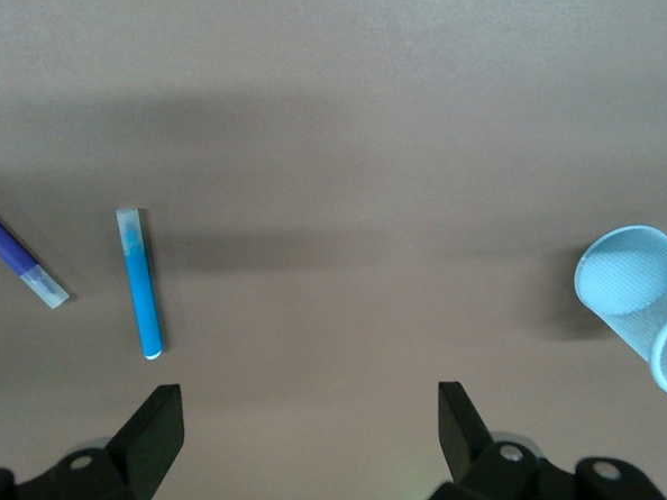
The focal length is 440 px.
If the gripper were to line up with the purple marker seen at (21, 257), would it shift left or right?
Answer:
left
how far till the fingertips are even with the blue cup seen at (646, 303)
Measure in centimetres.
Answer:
approx. 12 cm
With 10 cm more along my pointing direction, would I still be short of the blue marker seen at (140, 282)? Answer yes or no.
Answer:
yes
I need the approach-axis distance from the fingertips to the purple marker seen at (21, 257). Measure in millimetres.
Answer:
approx. 173 mm
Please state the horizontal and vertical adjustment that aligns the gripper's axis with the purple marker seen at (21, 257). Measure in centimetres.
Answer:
left: 23 cm, up: 2 cm
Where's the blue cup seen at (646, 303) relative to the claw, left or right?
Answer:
right
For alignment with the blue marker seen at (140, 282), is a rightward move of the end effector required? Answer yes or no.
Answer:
no
